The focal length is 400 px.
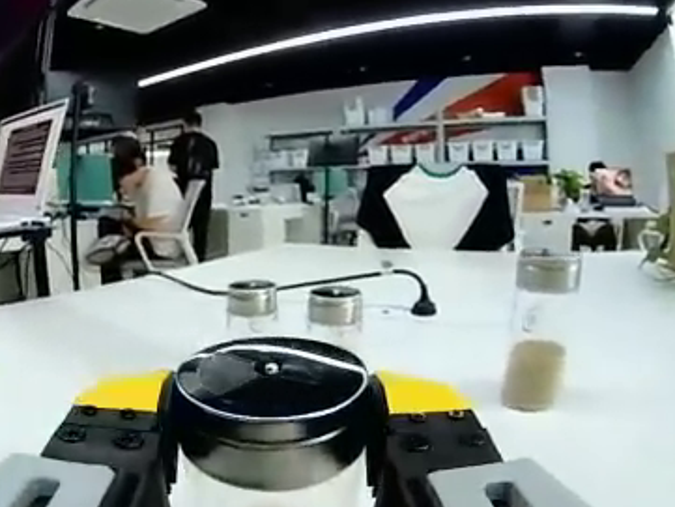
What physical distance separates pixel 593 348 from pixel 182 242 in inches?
87.30

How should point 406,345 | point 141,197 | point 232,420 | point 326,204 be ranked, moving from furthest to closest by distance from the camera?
point 326,204
point 141,197
point 406,345
point 232,420

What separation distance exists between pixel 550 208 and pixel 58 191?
10.382ft

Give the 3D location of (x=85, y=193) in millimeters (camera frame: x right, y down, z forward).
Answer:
(-1216, -263, 1619)

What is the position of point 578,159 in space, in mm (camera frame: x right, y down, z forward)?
(2987, -993, 4078)

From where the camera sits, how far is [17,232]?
53.9 cm

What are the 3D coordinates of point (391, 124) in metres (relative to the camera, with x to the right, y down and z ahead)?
(0.746, -1.668, 4.982)

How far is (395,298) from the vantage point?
2.007 feet

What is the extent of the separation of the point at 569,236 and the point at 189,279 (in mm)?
2634

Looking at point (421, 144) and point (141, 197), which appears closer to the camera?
point (141, 197)

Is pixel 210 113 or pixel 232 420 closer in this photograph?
pixel 232 420

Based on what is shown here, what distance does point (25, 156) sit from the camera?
24.31 inches

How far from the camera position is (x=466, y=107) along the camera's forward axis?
185.23 inches

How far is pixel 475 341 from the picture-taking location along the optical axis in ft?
1.402

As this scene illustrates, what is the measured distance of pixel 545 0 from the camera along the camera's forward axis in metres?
2.881

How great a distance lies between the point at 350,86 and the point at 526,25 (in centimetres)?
250.9

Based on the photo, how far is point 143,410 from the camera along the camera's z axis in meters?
0.081

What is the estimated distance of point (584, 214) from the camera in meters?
2.430

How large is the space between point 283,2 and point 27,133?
328.3 cm

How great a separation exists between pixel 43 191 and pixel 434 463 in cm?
76.8

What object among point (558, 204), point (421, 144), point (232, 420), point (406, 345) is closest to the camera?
point (232, 420)

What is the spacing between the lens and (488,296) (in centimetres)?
59.7

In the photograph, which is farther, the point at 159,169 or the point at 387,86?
the point at 387,86
